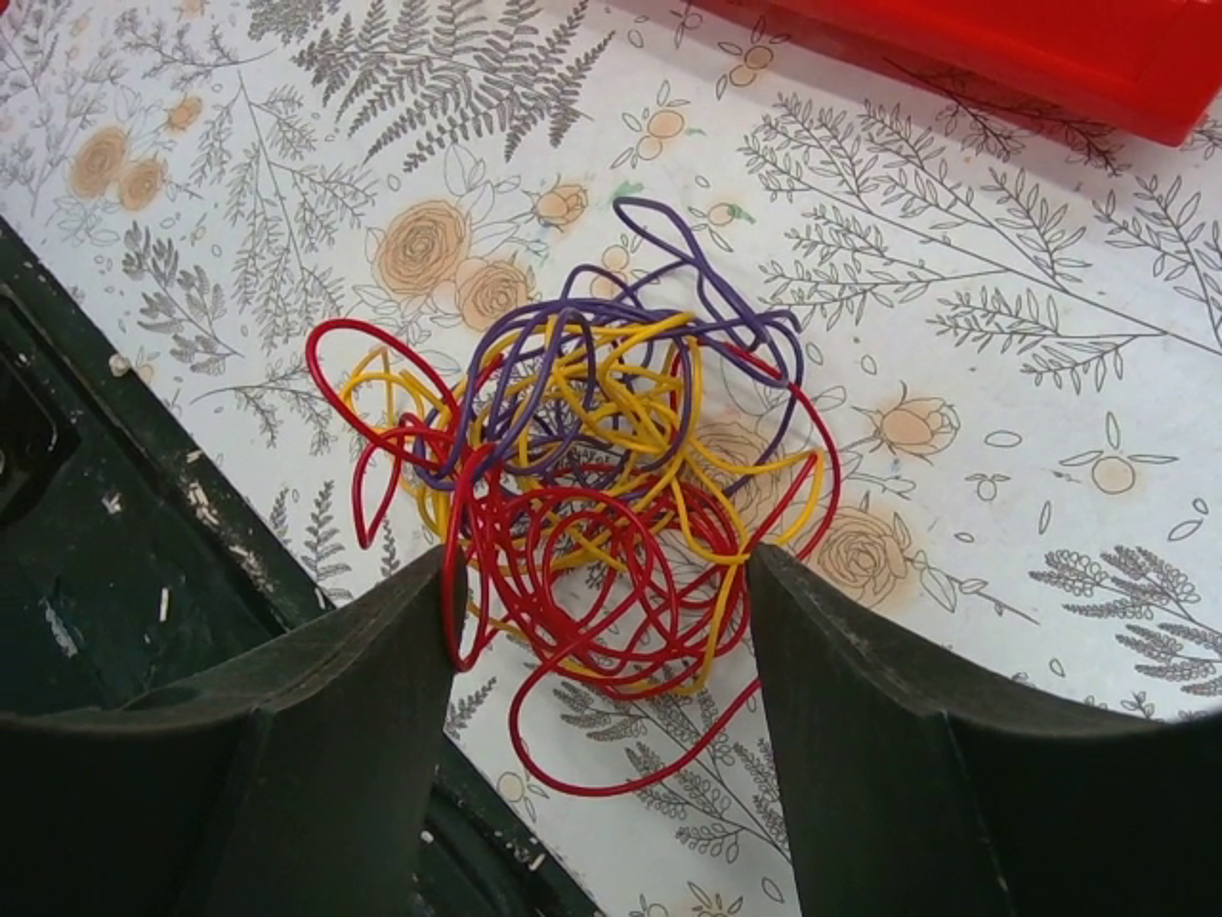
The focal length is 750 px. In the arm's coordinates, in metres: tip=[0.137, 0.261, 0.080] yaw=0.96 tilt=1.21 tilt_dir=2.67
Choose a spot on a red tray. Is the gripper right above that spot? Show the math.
Red tray: pixel (1135, 65)
Going straight down, the gripper lands at: (683, 599)
Offset right in the picture ≈ 0.117 m
Offset up in the picture ≈ 0.111 m
Picture right, in the arm's axes = (cos(yaw), sin(yaw)) = (cos(0.96), sin(0.96)) = (0.574, 0.819)
Picture up, in the arm's axes = (-sin(yaw), cos(yaw)) = (-0.819, 0.574)
Move = offset right * picture right + offset up * picture up = 0.117 * (0.574, 0.819) + 0.111 * (-0.819, 0.574) = (-0.024, 0.160) m
Target = tip + move = (0.137, 0.261) + (-0.024, 0.160) = (0.113, 0.421) m
Distance to move = sqrt((-0.024)^2 + 0.160^2) = 0.162 m
Lined up (within 0.02 m)? 0.162 >= 0.02, so no
